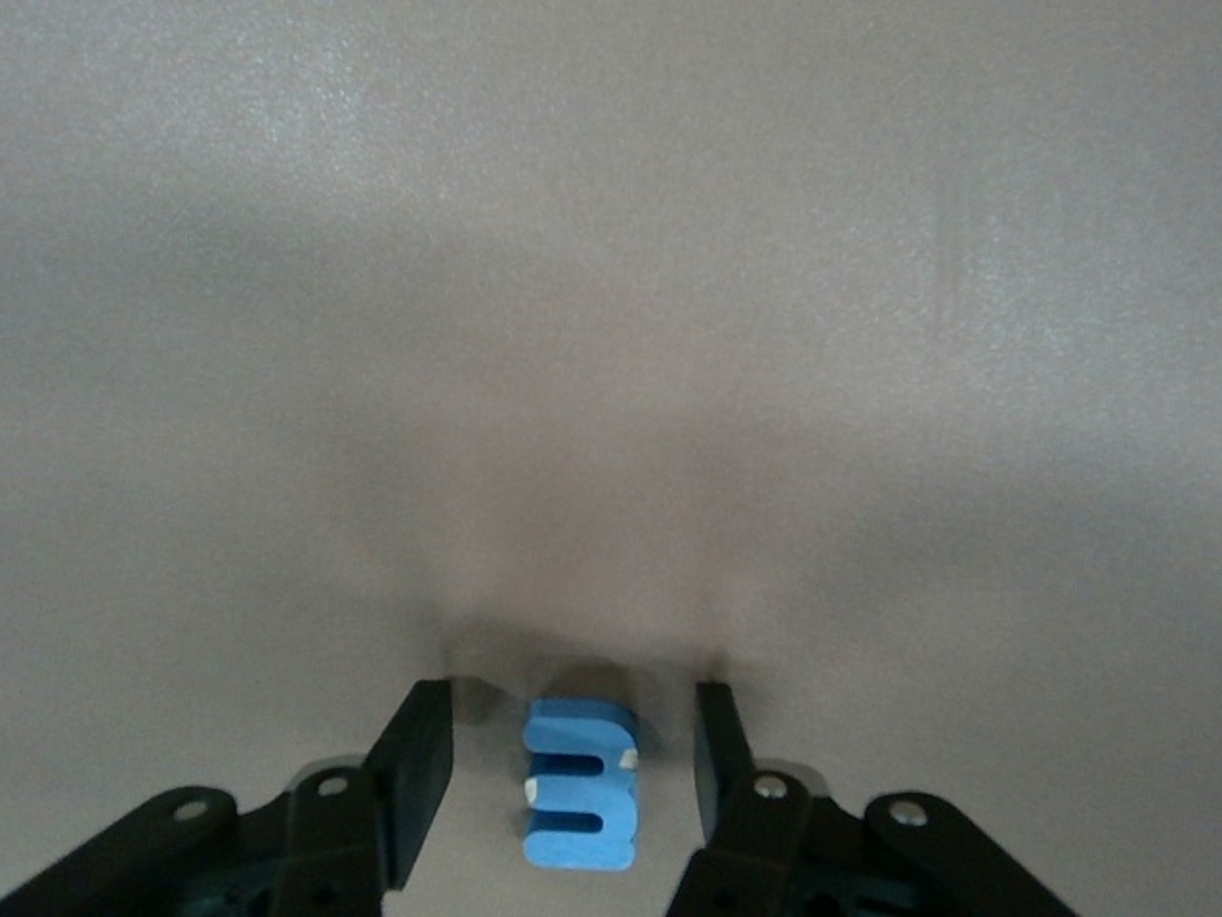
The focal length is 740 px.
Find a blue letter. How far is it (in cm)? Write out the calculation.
Location: (579, 782)
Opposite edges: (581, 696), (581, 870)
Size in pixels = 870 - 696 = 174 px
True size ≈ 3.8 cm
Distance from the camera = focal length * true size / size in pixels = 740 * 3.8 / 174 = 16.2 cm
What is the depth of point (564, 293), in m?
0.139
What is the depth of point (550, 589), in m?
0.152
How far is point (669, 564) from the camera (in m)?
0.150
